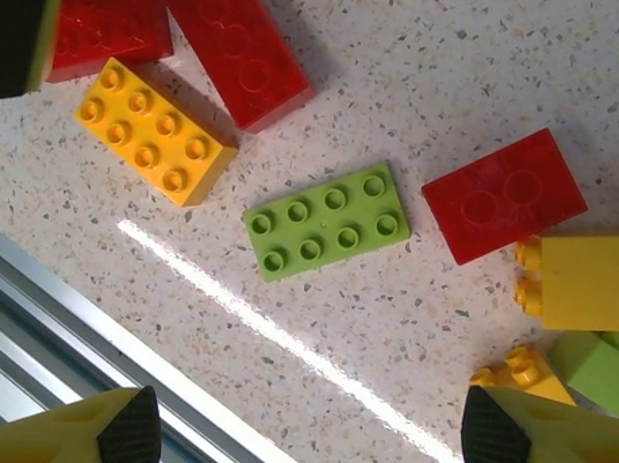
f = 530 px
[request] If the frame stays fixed, which way must the picture move to put the red lego near x=515, y=192 in the centre, right or left?
[reply] left
[request] If the red lego near x=515, y=192 and the yellow brick near x=180, y=157 were packed into a tray keeping their left-to-right order from the photo, which end would the red lego near x=515, y=192 go in, right or left?
[reply] right
[request] Should someone push the yellow brick near x=180, y=157 rightward, as the camera sees it, to bring it within the gripper's reach?
[reply] yes
